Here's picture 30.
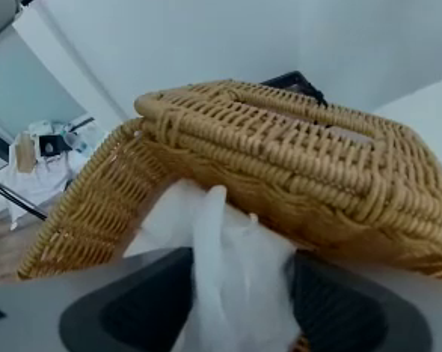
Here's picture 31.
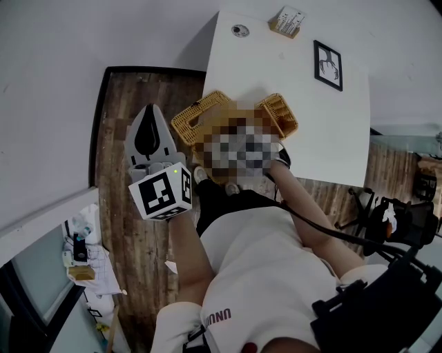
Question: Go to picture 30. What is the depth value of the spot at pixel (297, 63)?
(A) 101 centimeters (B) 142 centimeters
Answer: (A) 101 centimeters

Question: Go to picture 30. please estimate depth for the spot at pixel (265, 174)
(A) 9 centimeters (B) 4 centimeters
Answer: (A) 9 centimeters

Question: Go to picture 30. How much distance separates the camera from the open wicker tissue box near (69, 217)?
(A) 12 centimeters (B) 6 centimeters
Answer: (A) 12 centimeters

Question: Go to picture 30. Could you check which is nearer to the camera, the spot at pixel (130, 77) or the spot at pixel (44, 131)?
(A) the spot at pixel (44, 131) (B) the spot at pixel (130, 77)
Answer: (B) the spot at pixel (130, 77)

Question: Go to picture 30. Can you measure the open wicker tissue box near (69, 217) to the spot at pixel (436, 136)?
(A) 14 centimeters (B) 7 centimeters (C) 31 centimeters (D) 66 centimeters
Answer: (C) 31 centimeters

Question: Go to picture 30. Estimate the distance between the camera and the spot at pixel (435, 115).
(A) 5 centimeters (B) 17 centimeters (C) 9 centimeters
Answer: (B) 17 centimeters

